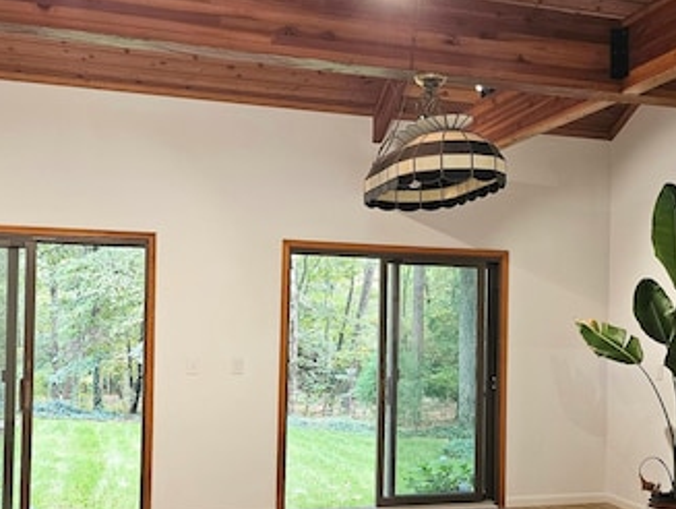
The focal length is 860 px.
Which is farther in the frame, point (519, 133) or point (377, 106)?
point (377, 106)

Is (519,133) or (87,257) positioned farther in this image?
(87,257)

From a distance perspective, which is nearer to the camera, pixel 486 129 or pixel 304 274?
pixel 486 129

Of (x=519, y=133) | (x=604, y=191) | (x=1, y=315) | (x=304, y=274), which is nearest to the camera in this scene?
(x=519, y=133)

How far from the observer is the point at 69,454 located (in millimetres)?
8261

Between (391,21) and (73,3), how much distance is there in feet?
4.15

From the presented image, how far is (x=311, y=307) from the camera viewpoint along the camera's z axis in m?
9.18

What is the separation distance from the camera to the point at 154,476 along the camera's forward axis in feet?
21.4

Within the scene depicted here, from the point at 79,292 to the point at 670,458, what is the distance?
5.59 m

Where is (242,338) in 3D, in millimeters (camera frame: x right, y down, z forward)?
(-729, 657, 6762)

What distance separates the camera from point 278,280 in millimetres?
6857

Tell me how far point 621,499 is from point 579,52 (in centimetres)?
456

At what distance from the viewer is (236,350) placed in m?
6.74

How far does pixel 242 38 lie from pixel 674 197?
10.8ft

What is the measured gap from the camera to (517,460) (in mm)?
7198

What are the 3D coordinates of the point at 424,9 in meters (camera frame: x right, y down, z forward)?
(0.38, -1.05, 3.78)

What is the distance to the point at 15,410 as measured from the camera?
643 cm

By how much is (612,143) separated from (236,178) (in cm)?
336

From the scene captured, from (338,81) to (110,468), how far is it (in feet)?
13.9

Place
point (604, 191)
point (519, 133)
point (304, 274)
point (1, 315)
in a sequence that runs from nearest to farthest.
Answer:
point (519, 133) < point (1, 315) < point (604, 191) < point (304, 274)

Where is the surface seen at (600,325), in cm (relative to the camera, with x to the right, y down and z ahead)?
(191, 52, 612)

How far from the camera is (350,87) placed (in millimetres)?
6917

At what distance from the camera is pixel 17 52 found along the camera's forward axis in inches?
251
